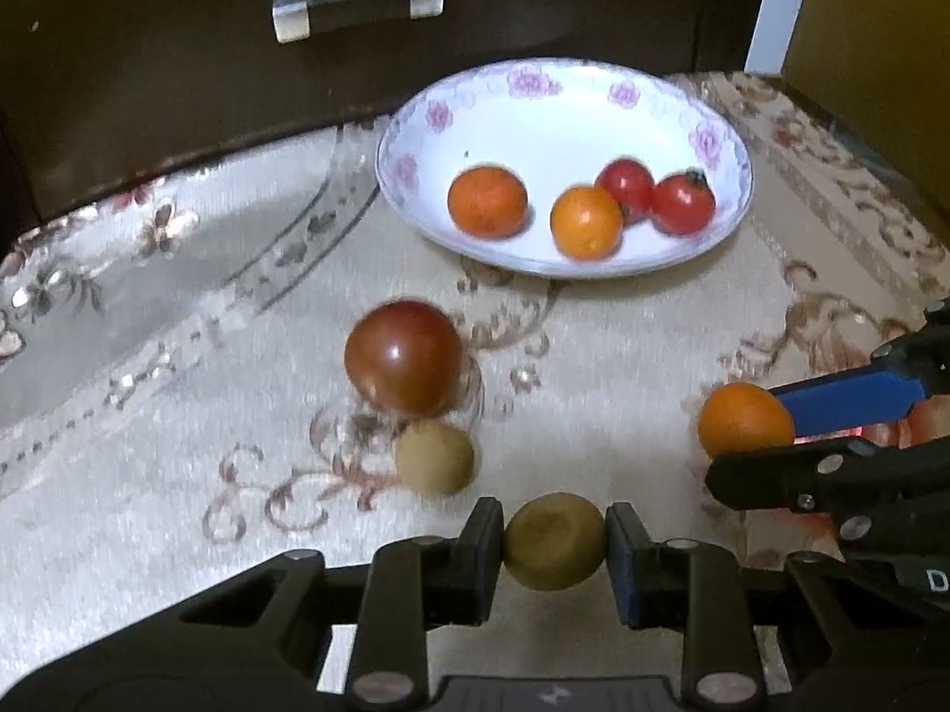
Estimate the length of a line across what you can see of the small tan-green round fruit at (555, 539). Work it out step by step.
Physical size ≈ 2.5 cm
Edges: (555, 492), (555, 591)
Apparent size = 591 − 492 = 99 px
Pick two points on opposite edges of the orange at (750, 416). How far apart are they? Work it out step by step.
Physical size ≈ 2.9 cm
Edges: (696, 426), (786, 410)
Apparent size = √((786 − 696)² + (426 − 410)²) = 91 px
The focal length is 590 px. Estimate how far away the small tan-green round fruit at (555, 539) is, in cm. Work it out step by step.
Distance = focal length × physical size ÷ apparent size = 590 × 2.5 ÷ 99 = 14.9 cm
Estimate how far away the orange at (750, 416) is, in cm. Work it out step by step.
Distance = focal length × physical size ÷ apparent size = 590 × 2.9 ÷ 91 = 18.8 cm
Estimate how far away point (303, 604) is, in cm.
8.0
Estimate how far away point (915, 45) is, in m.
0.598
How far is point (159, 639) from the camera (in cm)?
6.1
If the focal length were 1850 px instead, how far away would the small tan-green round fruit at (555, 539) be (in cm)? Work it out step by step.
Distance = focal length × physical size ÷ apparent size = 1850 × 2.5 ÷ 99 = 46.7 cm
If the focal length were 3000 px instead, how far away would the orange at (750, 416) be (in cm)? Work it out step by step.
Distance = focal length × physical size ÷ apparent size = 3000 × 2.9 ÷ 91 = 95.6 cm
